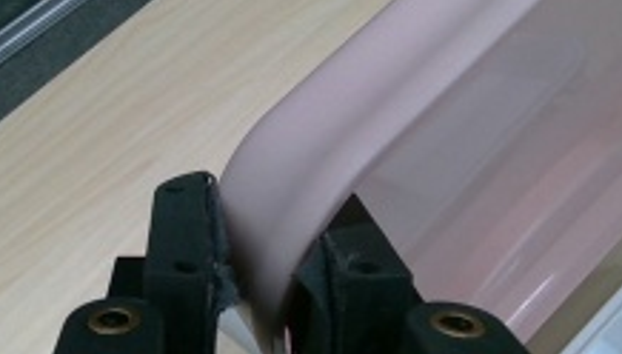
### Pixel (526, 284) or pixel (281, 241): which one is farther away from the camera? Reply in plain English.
Pixel (526, 284) sits farther back.

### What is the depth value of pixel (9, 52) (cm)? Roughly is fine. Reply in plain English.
Its depth is about 130 cm.

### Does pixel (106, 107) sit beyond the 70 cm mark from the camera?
no

